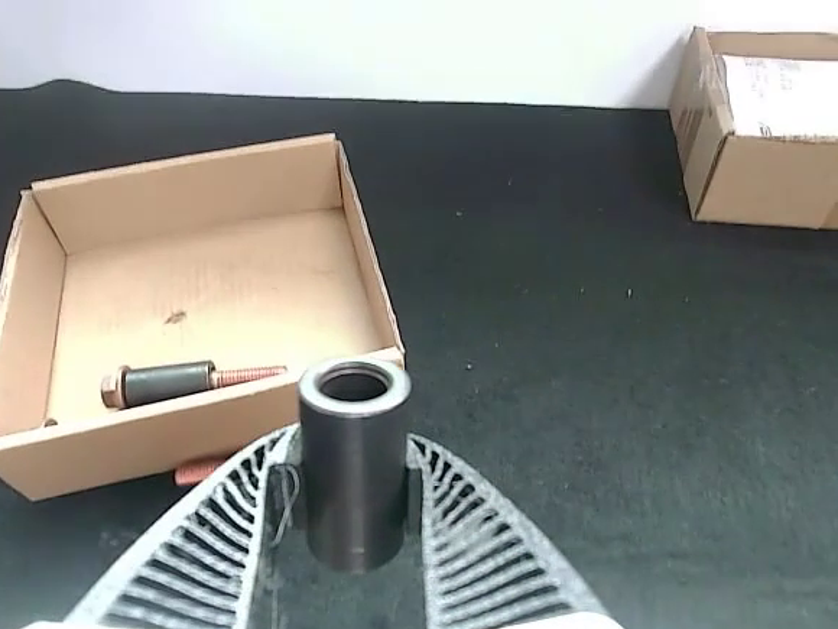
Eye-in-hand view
the black cylindrical sleeve measured length: 4.0 centimeters
the black cylindrical sleeve width: 1.8 centimeters
estimated depth of the black cylindrical sleeve: 10.9 centimeters
viewer distance to the open brown cardboard box: 27.0 centimeters
